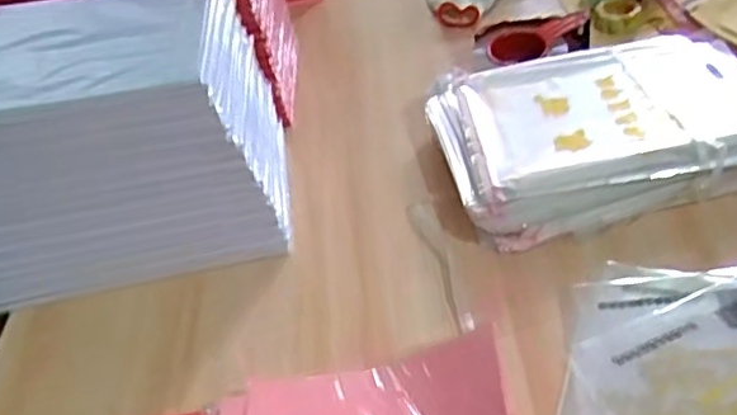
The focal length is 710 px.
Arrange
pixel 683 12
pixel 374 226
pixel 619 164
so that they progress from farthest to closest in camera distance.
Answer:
pixel 683 12
pixel 374 226
pixel 619 164

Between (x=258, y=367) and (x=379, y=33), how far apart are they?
0.68 m

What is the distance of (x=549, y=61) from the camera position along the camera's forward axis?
0.91 m

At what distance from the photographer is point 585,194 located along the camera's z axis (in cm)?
70.8

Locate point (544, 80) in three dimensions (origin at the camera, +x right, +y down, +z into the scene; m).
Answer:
(0.218, -0.156, 0.870)

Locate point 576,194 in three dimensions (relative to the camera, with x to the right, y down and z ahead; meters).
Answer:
(0.213, -0.014, 0.708)

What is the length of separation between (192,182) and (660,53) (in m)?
0.62

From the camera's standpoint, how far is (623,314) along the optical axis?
0.62 m

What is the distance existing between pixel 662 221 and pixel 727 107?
226mm

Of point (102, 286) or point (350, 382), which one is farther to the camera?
point (102, 286)

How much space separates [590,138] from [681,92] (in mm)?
240

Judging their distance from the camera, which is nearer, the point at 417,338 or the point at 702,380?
the point at 702,380

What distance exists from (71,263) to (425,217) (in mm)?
355

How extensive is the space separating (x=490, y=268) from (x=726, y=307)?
23.1 centimetres

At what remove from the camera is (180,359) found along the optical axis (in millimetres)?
697

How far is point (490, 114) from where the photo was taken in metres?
0.82

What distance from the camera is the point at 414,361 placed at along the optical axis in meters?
0.57

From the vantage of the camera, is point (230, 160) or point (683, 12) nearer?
point (230, 160)

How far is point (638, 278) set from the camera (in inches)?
25.59

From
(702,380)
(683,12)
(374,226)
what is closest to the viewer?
(702,380)

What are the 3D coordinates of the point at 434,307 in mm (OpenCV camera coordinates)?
(64, 96, 681)

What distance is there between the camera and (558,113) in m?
0.81

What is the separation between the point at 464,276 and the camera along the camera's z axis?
698mm
